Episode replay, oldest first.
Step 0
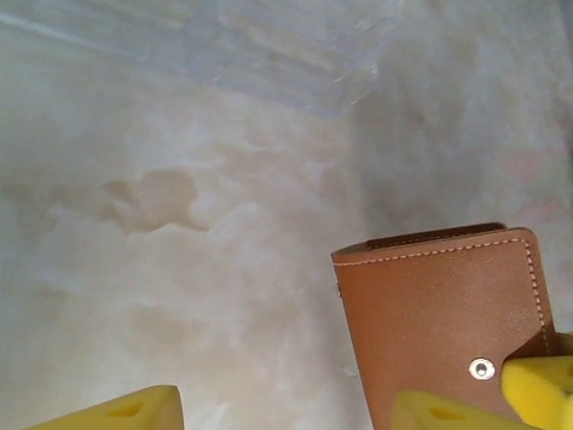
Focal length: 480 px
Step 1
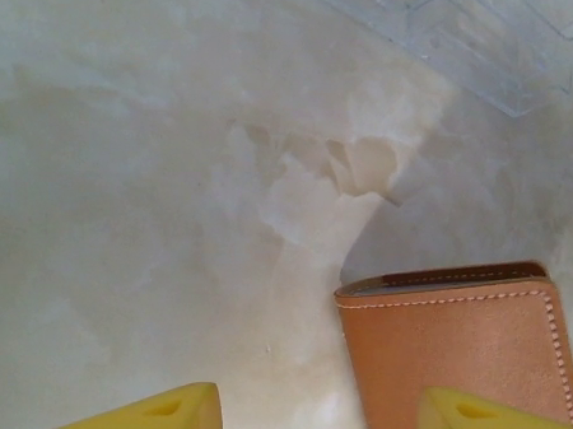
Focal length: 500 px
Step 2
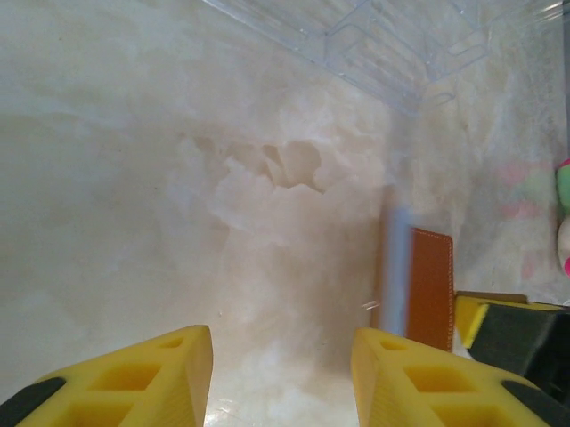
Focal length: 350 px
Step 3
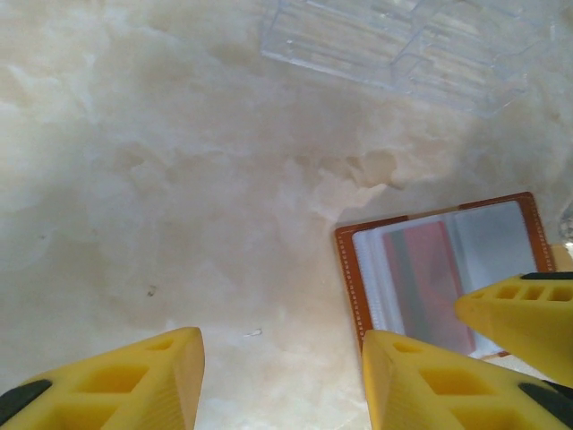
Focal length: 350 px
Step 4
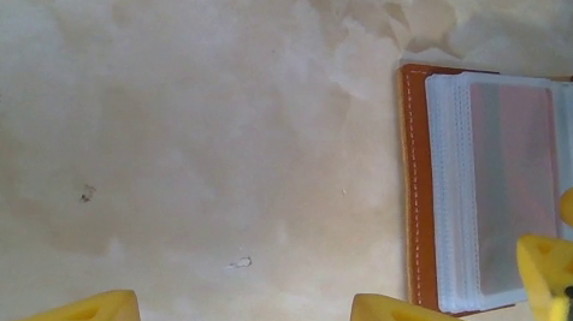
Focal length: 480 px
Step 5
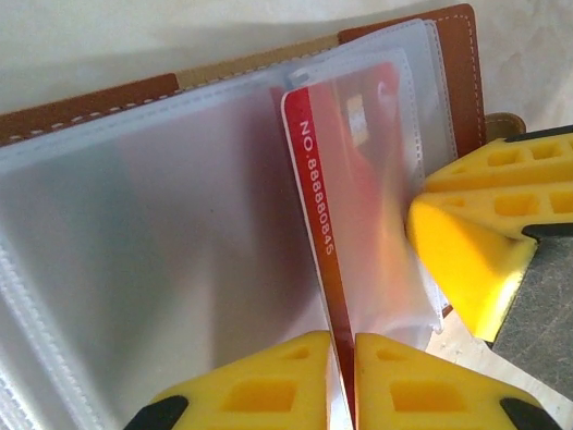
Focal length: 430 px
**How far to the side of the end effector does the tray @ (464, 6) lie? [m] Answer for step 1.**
right by 0.08 m

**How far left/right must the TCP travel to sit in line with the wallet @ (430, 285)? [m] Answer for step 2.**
right by 0.10 m

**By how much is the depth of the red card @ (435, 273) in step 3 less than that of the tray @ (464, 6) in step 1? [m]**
0.04 m

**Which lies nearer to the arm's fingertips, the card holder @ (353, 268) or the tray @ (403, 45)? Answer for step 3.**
the card holder

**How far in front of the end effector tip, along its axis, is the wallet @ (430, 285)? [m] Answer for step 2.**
0.13 m

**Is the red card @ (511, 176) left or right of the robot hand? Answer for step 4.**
right

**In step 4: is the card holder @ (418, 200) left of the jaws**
no

